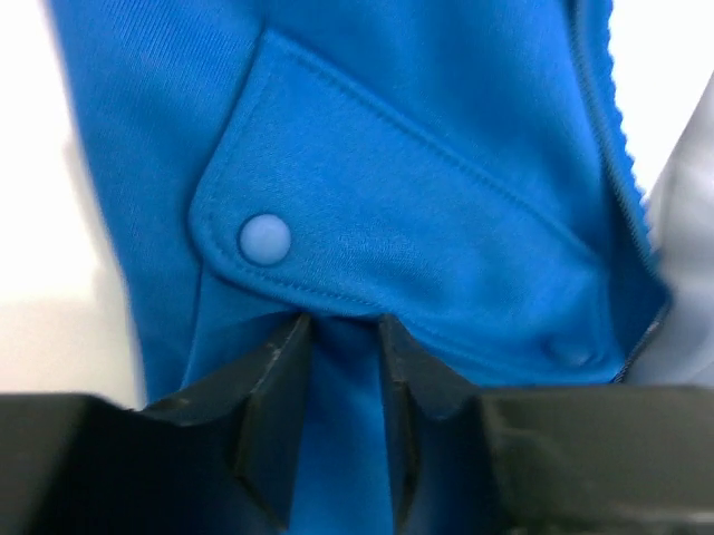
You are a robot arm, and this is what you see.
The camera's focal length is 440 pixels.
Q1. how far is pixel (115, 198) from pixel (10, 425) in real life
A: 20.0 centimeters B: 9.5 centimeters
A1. B

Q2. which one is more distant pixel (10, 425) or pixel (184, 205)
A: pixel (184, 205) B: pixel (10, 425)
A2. A

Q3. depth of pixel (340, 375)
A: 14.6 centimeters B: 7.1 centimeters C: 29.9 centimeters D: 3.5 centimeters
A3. A

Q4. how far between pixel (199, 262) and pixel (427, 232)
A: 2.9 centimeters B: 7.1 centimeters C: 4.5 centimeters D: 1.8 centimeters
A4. B

